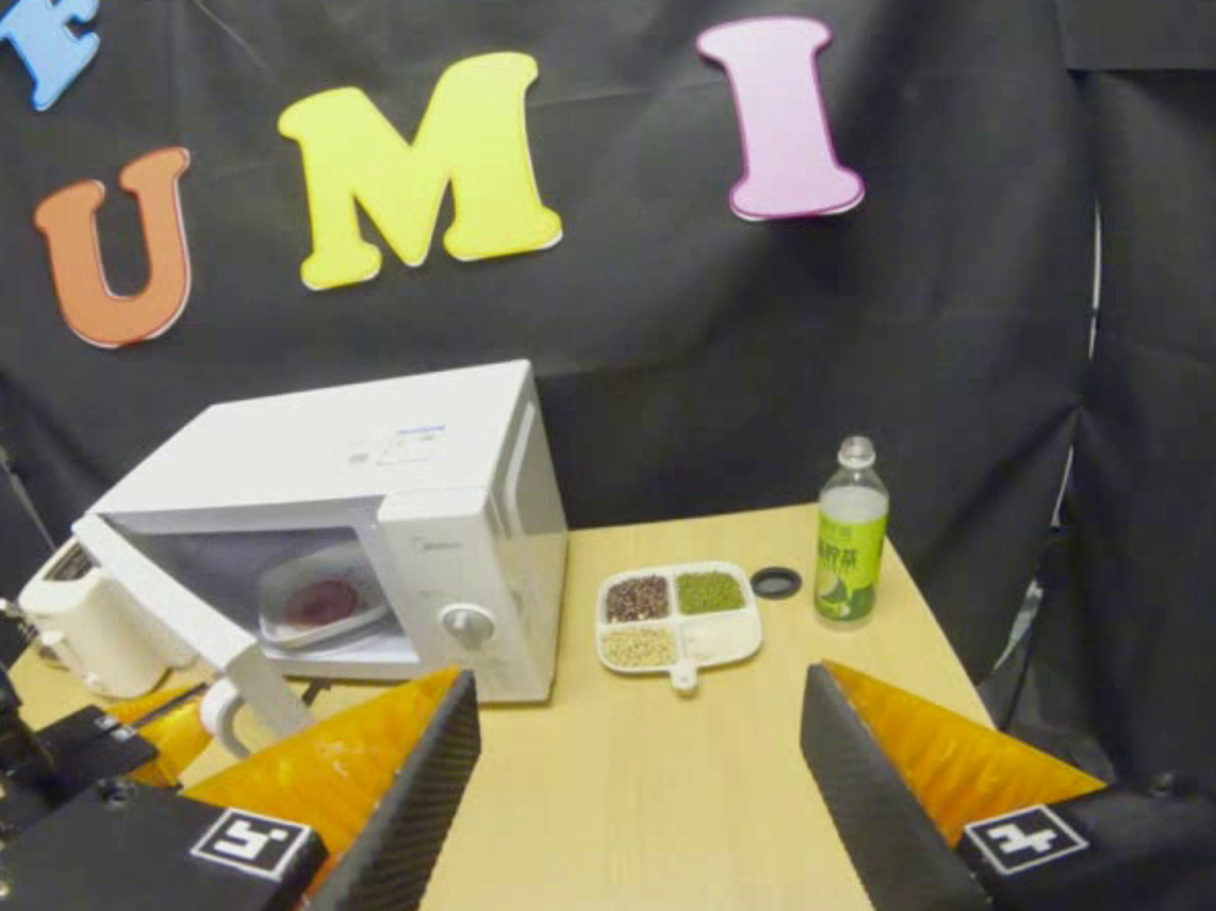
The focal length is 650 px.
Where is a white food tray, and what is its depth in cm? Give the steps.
Pixel: (714, 638)
Opposite edges: (595, 627), (761, 627)
Apparent size = 761 - 595 = 166 px
True size ≈ 16.1 cm
Depth = focal length × true size / apparent size = 650 × 16.1 / 166 = 63.0 cm
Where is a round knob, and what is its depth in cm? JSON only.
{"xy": [469, 621], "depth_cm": 47.0}
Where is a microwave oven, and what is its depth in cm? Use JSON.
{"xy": [358, 505], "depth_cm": 46.5}
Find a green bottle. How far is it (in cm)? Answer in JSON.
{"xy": [849, 499], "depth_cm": 51.7}
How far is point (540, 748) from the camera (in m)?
0.490
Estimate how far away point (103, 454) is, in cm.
89.3
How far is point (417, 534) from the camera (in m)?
0.439
